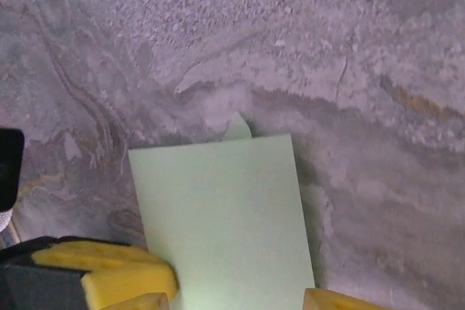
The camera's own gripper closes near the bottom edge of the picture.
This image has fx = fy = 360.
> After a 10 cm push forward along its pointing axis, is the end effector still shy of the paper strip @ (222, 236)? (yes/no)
no
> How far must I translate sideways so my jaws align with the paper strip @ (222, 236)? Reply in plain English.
From here, 0.5 cm left.
